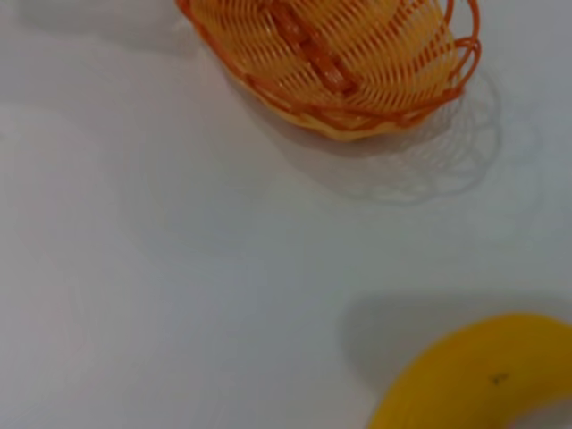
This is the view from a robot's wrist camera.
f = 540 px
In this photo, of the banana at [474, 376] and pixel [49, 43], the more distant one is pixel [49, 43].
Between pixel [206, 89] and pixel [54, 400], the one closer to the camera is pixel [54, 400].
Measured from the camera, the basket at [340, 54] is 289 mm away.
